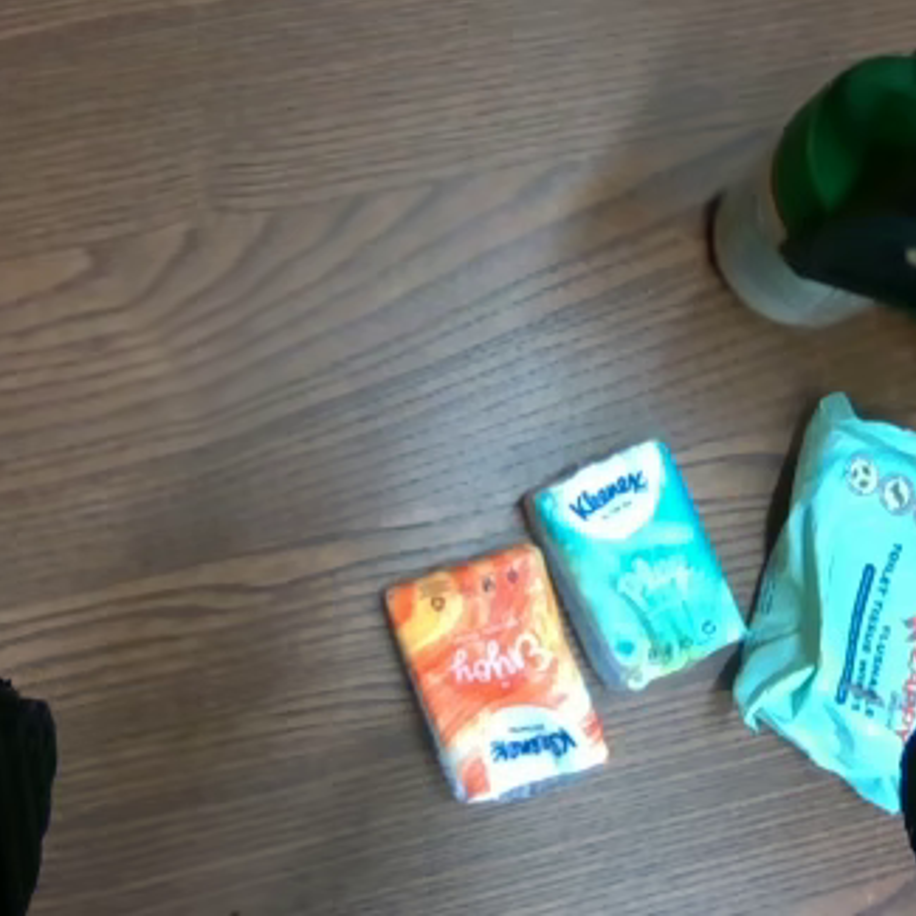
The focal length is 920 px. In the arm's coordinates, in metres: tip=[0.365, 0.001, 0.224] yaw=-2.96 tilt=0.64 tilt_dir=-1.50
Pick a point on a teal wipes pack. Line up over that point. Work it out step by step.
Teal wipes pack: pixel (877, 562)
Spot straight below the gripper: (416, 626)
Gap right in the picture ≈ 0.160 m
Gap up in the picture ≈ 0.022 m
Picture right, in the arm's axes = (cos(yaw), sin(yaw)) = (cos(-2.96), sin(-2.96)) = (-0.984, -0.181)
Picture up, in the arm's axes = (-sin(yaw), cos(yaw)) = (0.181, -0.984)
Move = gap right × picture right + gap up × picture up = 0.160 × (-0.984, -0.181) + 0.022 × (0.181, -0.984) = (-0.153, -0.051) m
New position = tip + move = (0.365, 0.001) + (-0.153, -0.051) = (0.212, -0.050) m
Distance to move = √((-0.153)² + (-0.051)²) = 0.161 m
Lined up before the move (within 0.02 m)? 0.161 ≥ 0.02, so no
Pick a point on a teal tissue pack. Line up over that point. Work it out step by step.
Teal tissue pack: pixel (615, 520)
Spot straight below the gripper: (416, 626)
Gap right in the picture ≈ 0.065 m
Gap up in the picture ≈ 0.035 m
Picture right, in the arm's axes = (cos(yaw), sin(yaw)) = (cos(-2.96), sin(-2.96)) = (-0.984, -0.181)
Picture up, in the arm's axes = (-sin(yaw), cos(yaw)) = (0.181, -0.984)
Move = gap right × picture right + gap up × picture up = 0.065 × (-0.984, -0.181) + 0.035 × (0.181, -0.984) = (-0.058, -0.046) m
New position = tip + move = (0.365, 0.001) + (-0.058, -0.046) = (0.307, -0.045) m
Distance to move = √((-0.058)² + (-0.046)²) = 0.074 m
Lined up before the move (within 0.02 m)? 0.074 ≥ 0.02, so no
